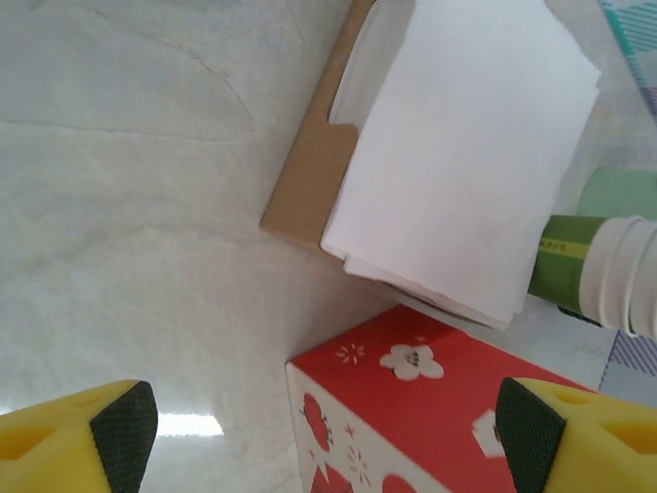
Would you say the white napkin seen at (477, 117) is less than 20 inches from the gripper's fingertips? (yes/no) -> Yes.
